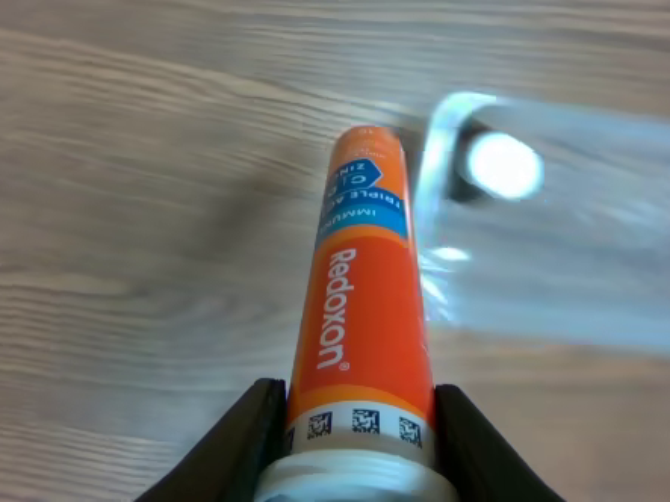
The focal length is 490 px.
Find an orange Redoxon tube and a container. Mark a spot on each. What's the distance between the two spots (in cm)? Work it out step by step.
Orange Redoxon tube: at (362, 390), depth ~ 8.2 cm
Container: at (625, 230), depth ~ 38.3 cm
Difference in the image plane ~ 21.3 cm
Depth difference = 38.3 - 8.2 = 30.1 cm
Distance = sqrt(difference in the image plane**2 + depth difference**2) = sqrt(21.3**2 + 30.1**2) = 36.9 cm
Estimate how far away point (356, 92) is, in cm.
34.7
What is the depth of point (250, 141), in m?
0.345
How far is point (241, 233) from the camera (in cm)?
35.4
